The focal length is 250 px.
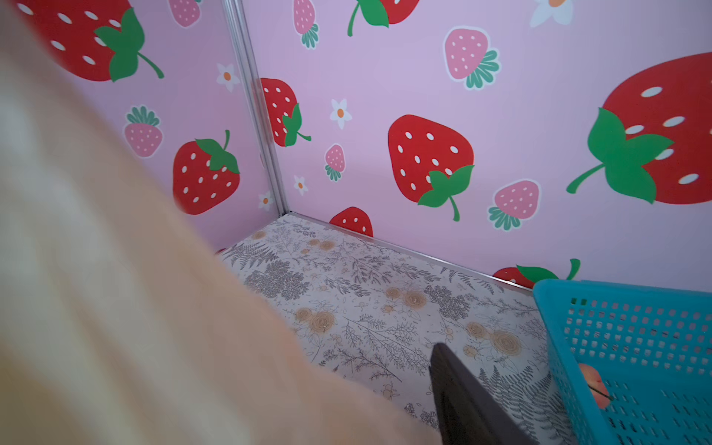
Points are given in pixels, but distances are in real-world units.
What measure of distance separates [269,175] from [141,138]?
1.073 ft

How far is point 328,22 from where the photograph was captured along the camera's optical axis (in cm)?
50.8

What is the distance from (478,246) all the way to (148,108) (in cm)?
74.7

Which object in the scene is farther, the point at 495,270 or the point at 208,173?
the point at 208,173

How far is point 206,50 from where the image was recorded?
59.6 cm

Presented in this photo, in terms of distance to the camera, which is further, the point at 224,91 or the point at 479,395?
the point at 224,91

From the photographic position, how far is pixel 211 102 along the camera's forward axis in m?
0.63

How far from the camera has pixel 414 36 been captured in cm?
42.6

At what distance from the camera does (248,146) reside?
0.73m

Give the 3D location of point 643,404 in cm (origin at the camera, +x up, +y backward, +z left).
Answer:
(-20.7, -29.1, -34.3)

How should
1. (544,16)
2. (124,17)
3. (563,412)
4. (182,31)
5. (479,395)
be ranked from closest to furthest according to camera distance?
(479,395) → (563,412) → (544,16) → (124,17) → (182,31)

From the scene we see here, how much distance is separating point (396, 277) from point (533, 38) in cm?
41.9

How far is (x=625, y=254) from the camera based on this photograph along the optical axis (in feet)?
1.22

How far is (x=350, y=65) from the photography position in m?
0.52

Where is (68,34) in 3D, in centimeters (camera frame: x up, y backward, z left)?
(29.5, -42.7, 48.9)

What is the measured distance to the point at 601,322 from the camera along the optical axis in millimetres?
316

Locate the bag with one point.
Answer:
(115, 308)

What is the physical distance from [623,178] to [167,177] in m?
0.85
